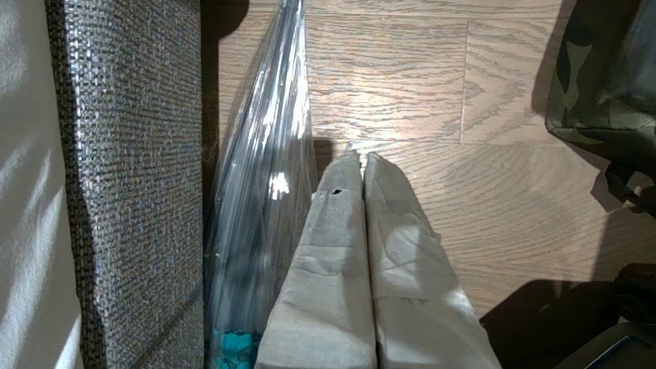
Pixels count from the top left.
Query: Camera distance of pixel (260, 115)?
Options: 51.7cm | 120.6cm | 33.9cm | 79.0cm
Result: 51.7cm
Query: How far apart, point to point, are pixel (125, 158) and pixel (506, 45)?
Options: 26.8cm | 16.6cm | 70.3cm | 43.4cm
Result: 43.4cm
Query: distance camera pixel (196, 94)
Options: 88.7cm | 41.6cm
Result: 41.6cm
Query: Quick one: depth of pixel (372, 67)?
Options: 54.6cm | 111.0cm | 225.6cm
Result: 54.6cm
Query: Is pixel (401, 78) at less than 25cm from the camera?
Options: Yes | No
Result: No
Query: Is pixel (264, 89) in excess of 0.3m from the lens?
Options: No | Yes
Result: Yes
